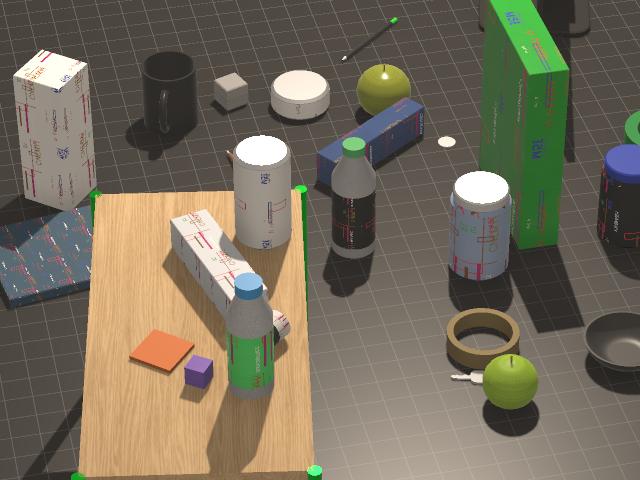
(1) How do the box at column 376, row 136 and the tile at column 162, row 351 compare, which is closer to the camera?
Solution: The tile.
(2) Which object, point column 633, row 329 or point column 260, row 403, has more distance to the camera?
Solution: Point column 633, row 329.
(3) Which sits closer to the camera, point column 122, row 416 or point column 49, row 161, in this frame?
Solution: Point column 122, row 416.
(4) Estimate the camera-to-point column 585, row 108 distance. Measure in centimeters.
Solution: 350 cm.
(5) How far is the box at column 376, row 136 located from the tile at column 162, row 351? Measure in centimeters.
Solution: 81 cm.
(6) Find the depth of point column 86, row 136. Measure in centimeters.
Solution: 329 cm.
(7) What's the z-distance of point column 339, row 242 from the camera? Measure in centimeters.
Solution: 322 cm.
